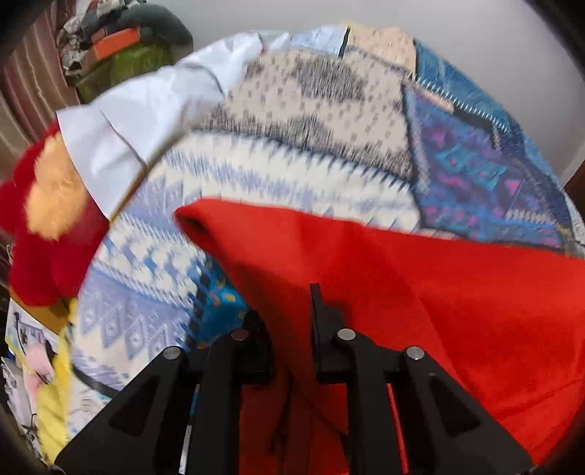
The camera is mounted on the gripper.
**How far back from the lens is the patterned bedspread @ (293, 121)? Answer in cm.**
20.6

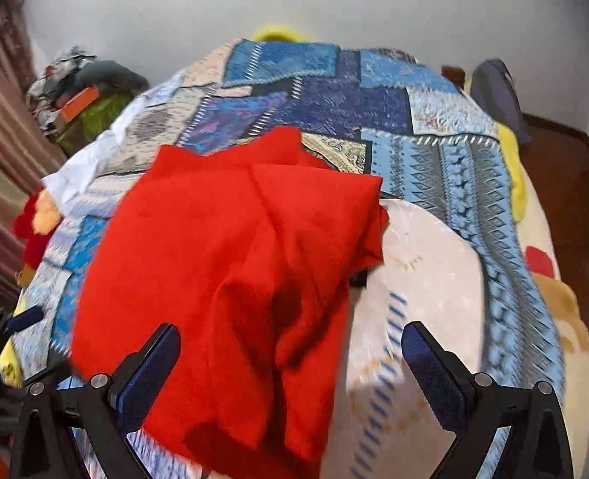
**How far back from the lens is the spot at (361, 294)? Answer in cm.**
19.1

